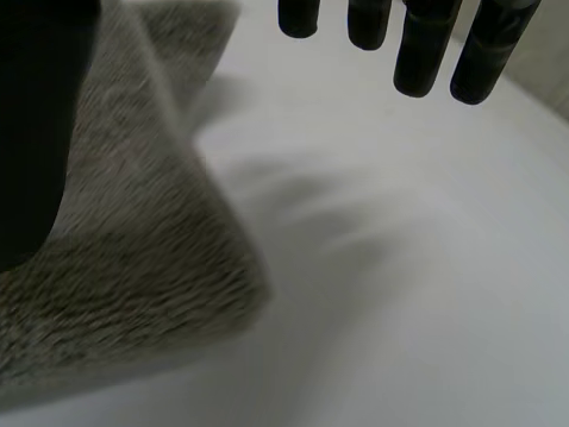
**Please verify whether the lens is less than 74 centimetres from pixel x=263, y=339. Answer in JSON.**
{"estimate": true}

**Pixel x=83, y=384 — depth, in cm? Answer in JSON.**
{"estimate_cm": 26.2}

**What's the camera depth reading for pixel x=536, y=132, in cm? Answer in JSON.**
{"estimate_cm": 50.8}

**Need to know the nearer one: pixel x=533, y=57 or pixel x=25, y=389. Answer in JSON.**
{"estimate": "pixel x=25, y=389"}

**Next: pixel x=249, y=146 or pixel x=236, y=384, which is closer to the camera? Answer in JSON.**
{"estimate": "pixel x=236, y=384"}

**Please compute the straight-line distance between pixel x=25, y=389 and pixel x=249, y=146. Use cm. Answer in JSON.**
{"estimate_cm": 23.8}

